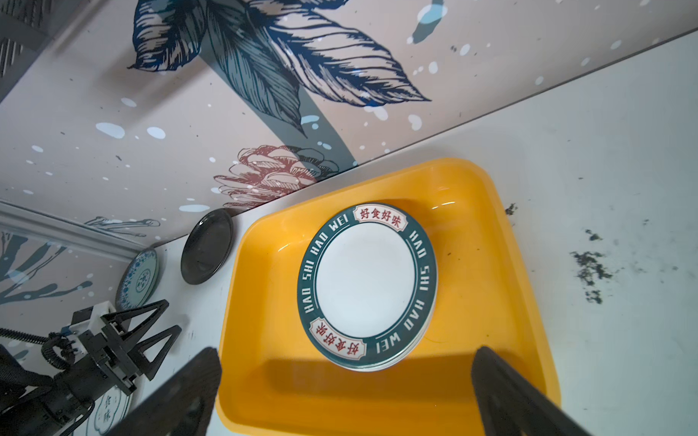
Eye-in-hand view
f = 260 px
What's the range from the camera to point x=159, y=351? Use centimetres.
Around 45.9 centimetres.
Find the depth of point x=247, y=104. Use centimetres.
Around 35.5 centimetres.
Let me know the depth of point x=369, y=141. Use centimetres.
Around 41.8 centimetres.
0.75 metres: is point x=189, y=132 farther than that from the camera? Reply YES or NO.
NO.
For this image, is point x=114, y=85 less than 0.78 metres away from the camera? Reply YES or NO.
YES.
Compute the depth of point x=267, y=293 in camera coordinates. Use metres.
Around 0.407 metres.
